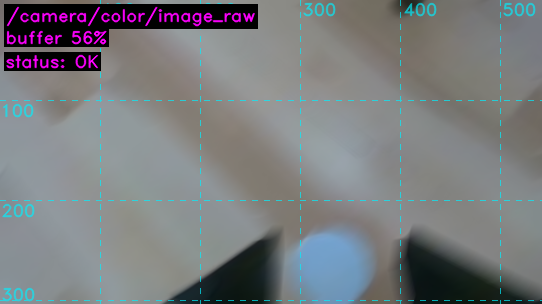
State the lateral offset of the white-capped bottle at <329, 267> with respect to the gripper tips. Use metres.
left 0.004 m
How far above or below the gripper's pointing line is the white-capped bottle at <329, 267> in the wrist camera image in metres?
down 0.008 m
